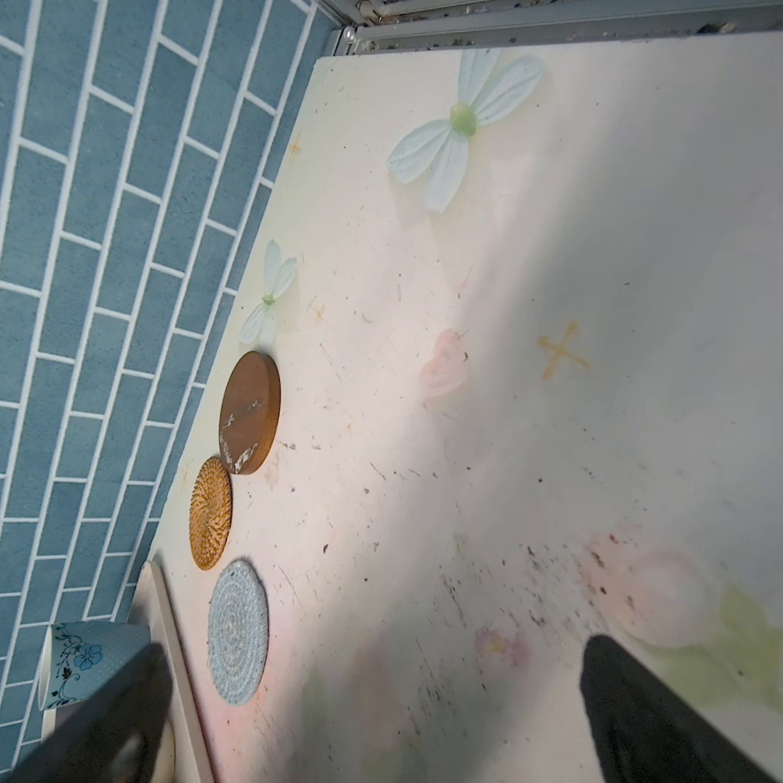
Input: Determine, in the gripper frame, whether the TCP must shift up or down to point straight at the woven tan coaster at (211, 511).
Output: down
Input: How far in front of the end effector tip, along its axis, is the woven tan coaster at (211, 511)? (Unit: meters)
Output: 0.304 m
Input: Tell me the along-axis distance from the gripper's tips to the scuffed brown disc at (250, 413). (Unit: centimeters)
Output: 29.9 cm
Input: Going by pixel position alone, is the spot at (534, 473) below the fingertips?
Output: no
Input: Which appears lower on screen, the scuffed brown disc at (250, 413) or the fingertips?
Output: the fingertips
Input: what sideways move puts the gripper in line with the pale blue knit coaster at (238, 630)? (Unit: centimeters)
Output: 10.8 cm left
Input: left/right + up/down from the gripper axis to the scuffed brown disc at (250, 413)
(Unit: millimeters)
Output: 106 mm left, 98 mm down
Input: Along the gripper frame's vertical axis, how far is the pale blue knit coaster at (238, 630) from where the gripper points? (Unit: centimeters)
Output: 23.3 cm down
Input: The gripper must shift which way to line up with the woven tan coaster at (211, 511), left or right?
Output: left
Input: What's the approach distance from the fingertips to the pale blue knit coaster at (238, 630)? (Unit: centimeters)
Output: 19.1 cm
